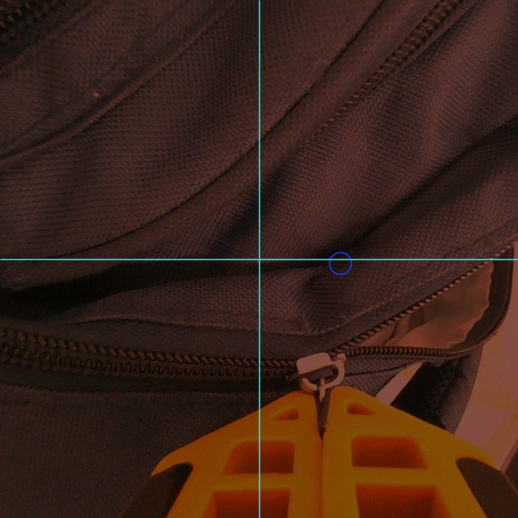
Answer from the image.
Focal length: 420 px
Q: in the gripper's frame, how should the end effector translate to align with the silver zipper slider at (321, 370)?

Right by 0.0 centimetres, then up by 0.5 centimetres.

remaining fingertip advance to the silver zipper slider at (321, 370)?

0.7 centimetres.

